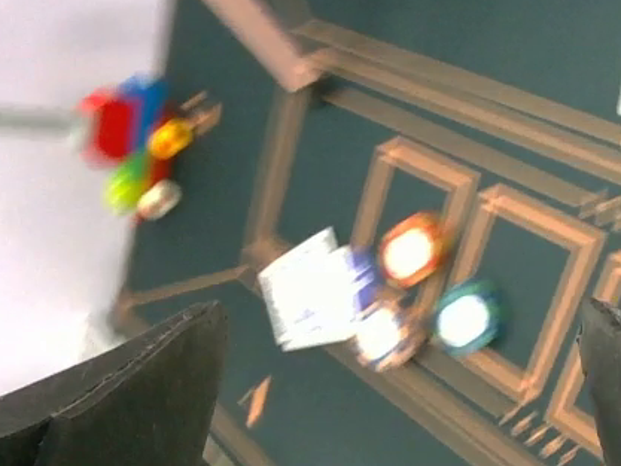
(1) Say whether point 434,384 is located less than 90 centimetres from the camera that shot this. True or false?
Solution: True
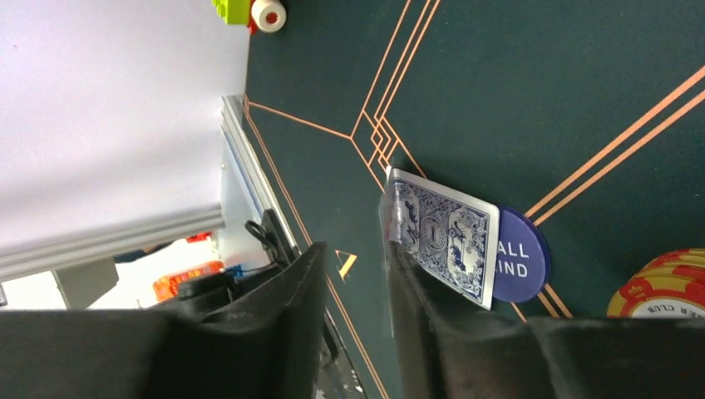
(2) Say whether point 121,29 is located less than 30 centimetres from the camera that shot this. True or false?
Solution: False
